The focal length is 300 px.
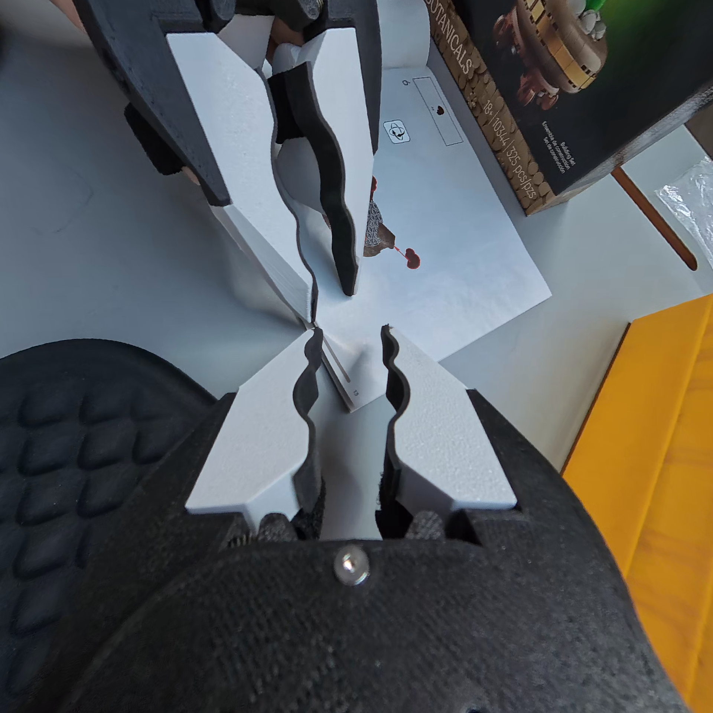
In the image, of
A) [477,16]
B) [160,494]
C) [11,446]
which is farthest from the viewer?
[477,16]

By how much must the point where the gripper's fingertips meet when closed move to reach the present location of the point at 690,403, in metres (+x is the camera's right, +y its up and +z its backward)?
(0.180, -0.038, -0.007)

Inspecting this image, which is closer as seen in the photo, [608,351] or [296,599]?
[296,599]

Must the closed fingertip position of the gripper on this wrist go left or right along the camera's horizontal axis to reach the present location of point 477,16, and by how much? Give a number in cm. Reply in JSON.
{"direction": "right", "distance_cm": 8.2}

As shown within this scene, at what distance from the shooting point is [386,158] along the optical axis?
196 mm

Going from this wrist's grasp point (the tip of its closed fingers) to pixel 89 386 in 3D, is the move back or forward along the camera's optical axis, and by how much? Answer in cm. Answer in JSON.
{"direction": "back", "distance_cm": 4.3}

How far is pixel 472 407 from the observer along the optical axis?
88 mm

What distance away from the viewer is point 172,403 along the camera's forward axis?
0.390 ft

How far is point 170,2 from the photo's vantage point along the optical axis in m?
0.075

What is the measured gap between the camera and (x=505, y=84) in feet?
0.667

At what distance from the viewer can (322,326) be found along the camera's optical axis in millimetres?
162

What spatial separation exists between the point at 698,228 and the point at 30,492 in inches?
19.64

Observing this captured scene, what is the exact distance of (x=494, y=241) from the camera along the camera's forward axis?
213 millimetres

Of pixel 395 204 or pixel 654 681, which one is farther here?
pixel 395 204

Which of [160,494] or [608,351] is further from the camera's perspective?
[608,351]

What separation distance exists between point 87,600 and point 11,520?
83mm

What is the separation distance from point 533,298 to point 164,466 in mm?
235

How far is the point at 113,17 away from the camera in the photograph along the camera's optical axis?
7.0 centimetres

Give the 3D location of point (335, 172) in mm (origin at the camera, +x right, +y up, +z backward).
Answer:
(-9, 78, -127)

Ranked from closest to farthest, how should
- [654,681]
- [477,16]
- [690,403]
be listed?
[654,681], [690,403], [477,16]

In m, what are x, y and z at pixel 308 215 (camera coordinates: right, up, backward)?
(-0.028, 0.081, -0.171)

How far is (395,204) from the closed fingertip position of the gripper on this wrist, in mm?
96

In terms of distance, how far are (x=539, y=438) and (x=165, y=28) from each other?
0.247 meters

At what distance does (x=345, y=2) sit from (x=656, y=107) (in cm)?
16.3

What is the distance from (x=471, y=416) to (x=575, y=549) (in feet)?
0.116

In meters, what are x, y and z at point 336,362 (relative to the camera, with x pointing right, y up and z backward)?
(-0.011, -0.003, -0.160)

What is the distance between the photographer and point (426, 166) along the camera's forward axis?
205mm
